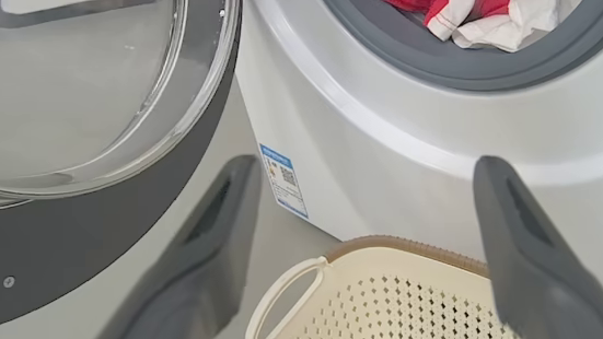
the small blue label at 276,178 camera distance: 0.71 metres
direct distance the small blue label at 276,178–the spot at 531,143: 0.38 metres
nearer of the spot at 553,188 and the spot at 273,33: the spot at 553,188
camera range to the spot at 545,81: 0.36 metres
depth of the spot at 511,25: 0.40 metres
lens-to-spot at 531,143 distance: 0.39 metres
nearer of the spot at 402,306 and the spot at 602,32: the spot at 602,32
